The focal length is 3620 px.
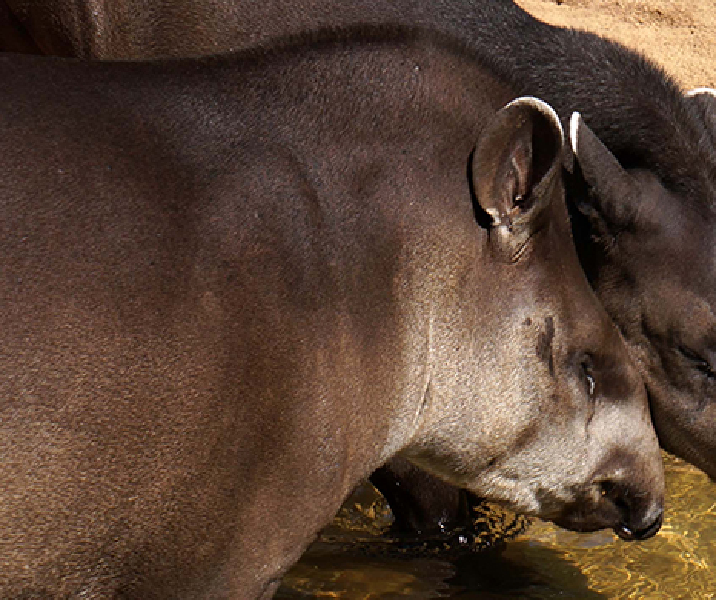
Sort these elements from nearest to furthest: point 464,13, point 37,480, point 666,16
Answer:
point 37,480 < point 464,13 < point 666,16

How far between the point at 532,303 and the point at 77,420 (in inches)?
64.8

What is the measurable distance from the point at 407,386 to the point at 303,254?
640mm

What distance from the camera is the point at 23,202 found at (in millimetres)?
6429

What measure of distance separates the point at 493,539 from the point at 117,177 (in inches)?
174

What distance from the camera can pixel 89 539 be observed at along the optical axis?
6574mm

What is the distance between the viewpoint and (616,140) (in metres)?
8.90

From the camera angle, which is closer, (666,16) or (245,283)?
(245,283)

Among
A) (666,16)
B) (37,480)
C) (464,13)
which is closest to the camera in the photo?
(37,480)

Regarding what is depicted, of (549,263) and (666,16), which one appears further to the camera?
(666,16)

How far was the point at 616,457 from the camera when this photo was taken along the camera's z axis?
824cm

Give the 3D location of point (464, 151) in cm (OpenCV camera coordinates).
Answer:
(23, -31, 769)

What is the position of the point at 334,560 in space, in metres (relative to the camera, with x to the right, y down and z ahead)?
(-0.07, 0.78, 10.78)

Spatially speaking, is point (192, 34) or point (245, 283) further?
point (192, 34)

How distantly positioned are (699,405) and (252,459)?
2.47 metres

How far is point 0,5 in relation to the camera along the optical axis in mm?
11141

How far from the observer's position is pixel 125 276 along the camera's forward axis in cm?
653

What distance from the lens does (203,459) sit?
6726 mm

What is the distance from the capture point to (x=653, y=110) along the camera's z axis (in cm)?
891

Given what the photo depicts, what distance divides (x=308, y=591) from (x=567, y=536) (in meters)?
1.00

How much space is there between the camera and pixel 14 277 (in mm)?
6311

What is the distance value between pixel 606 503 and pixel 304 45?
1.42 m

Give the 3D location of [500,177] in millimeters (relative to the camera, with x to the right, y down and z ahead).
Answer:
(297, -256, 7581)
